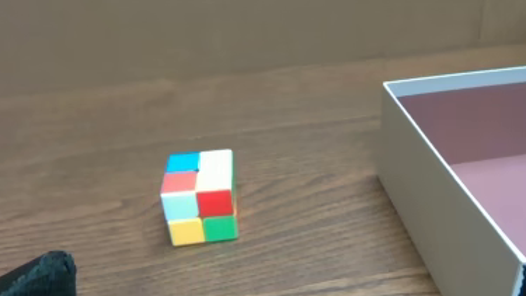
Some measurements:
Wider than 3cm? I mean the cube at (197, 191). yes
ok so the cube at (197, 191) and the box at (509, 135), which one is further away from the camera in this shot The box.
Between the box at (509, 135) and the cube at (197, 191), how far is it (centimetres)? Just about 28.0cm.
